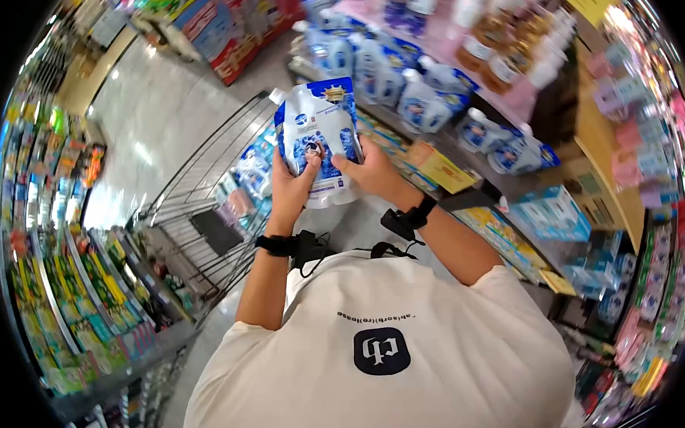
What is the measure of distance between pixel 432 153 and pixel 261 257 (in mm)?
531

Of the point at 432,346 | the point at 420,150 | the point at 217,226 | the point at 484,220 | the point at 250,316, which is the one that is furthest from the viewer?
the point at 217,226

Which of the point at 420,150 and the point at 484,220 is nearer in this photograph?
the point at 420,150

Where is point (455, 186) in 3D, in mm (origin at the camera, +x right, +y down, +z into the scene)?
(359, -87, 689)

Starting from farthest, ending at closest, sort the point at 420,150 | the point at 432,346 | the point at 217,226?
1. the point at 217,226
2. the point at 420,150
3. the point at 432,346

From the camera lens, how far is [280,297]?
1.371 ft

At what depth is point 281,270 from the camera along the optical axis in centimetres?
41.3

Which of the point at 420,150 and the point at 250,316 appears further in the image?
the point at 420,150

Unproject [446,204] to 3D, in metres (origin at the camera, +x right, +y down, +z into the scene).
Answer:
(0.445, -0.038, 0.941)

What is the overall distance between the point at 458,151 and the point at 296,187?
19.44 inches

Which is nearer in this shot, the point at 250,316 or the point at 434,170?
the point at 250,316

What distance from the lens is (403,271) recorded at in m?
0.376

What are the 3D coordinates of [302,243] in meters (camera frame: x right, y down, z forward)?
(-0.073, 0.054, 0.422)

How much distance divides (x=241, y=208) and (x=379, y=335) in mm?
882

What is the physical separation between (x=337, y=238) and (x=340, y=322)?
1181 mm

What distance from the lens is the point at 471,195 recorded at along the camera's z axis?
0.699 metres

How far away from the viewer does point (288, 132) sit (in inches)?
15.17

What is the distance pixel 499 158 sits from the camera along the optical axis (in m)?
0.569

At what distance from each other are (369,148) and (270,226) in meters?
0.218

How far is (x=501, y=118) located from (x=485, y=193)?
264 mm

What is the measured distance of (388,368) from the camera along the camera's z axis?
18.5cm

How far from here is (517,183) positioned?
0.581 meters

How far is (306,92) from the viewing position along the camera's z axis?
37.9 centimetres
